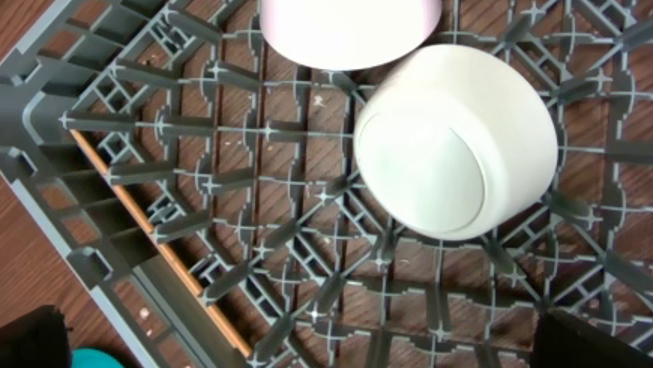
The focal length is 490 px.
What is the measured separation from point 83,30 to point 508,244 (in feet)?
1.14

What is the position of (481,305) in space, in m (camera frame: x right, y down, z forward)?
(0.111, 0.087, 0.362)

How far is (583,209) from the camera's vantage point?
0.974 ft

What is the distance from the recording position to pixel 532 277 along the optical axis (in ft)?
1.18

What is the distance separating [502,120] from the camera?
0.830 ft

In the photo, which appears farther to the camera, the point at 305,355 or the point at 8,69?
the point at 305,355

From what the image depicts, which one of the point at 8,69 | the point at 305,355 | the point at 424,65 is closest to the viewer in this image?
the point at 424,65

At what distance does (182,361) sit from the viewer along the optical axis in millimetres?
338

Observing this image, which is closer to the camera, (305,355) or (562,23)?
(562,23)

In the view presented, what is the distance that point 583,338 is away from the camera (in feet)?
0.27

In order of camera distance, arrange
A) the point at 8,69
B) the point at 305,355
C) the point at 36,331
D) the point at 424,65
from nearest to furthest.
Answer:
the point at 36,331 < the point at 424,65 < the point at 8,69 < the point at 305,355

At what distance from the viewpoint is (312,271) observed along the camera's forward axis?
1.263ft

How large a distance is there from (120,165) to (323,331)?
20.5cm

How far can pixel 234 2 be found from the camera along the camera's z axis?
379 millimetres

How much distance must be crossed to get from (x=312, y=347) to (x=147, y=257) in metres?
0.15

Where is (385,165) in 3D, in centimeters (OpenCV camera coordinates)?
(3.5, -1.1, 29.6)

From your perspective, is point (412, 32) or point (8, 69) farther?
point (8, 69)

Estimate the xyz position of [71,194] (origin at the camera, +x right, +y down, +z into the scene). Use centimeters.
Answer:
(-19.5, 0.8, 36.1)

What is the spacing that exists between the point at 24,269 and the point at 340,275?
30.6 centimetres

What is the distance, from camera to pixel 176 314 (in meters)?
0.36

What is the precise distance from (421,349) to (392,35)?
0.771ft

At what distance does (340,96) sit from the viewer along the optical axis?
38.1 cm

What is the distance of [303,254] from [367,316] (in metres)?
0.07
